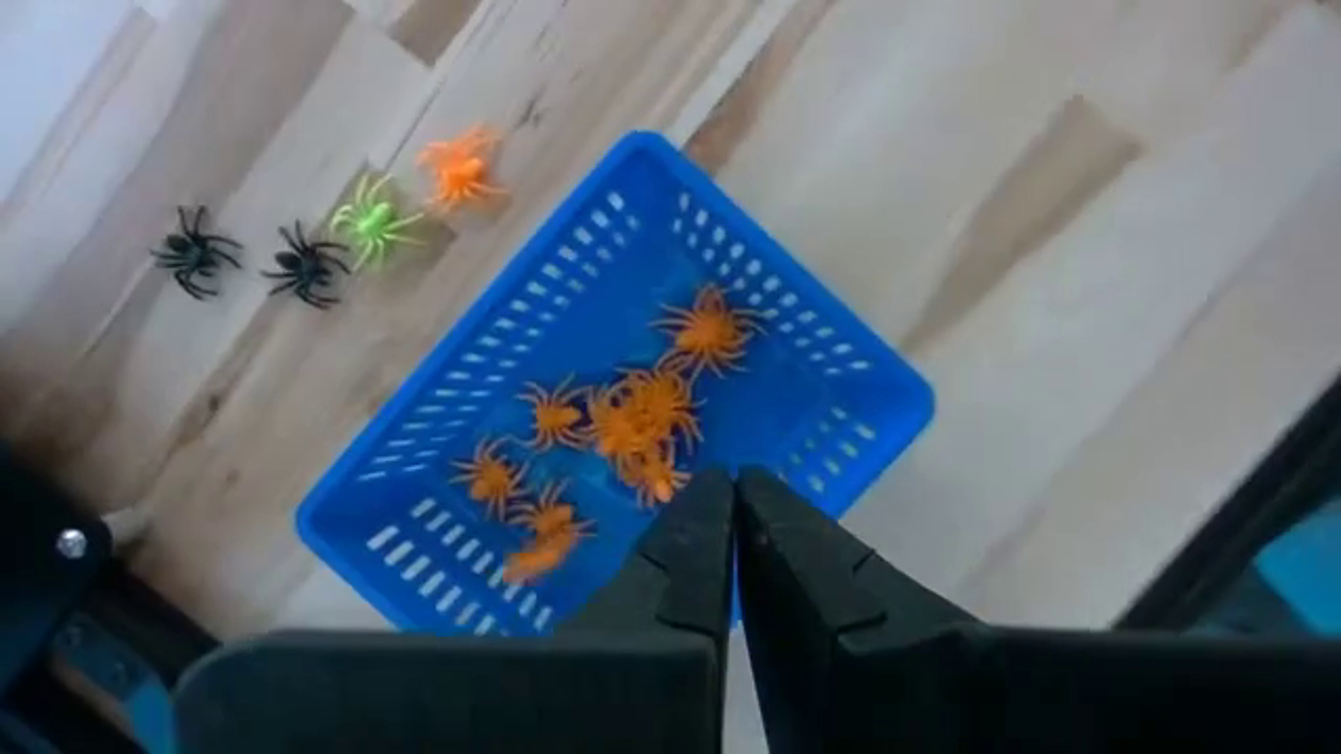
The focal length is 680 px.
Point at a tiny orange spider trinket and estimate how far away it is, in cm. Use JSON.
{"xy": [709, 327], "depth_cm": 23.6}
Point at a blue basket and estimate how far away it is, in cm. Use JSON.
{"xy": [822, 411], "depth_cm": 23.6}
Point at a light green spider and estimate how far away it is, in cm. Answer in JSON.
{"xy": [365, 220], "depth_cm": 24.3}
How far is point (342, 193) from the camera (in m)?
0.24
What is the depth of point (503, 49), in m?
0.24
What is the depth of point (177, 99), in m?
0.24
